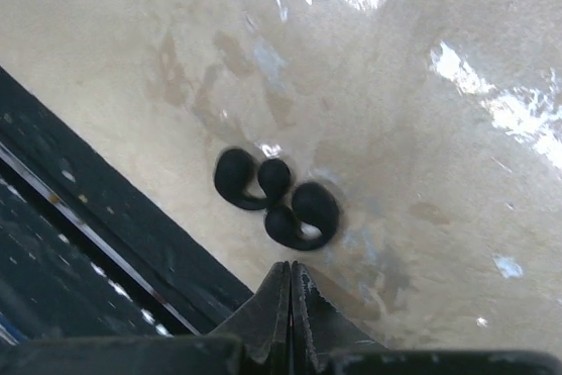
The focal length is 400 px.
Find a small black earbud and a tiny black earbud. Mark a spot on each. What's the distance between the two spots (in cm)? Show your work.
Small black earbud: pixel (234, 172), depth ≈ 14.1 cm
Tiny black earbud: pixel (315, 207), depth ≈ 14.0 cm
Difference in the image plane ≈ 3.1 cm
Depth difference = 14.1 − 14.0 = 0.1 cm
Straight-line distance = √(difference in the image plane² + depth difference²) = √(3.1² + 0.1²) = 3.1 cm
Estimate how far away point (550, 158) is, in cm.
12.2
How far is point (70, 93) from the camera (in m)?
0.163
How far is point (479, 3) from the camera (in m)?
0.119
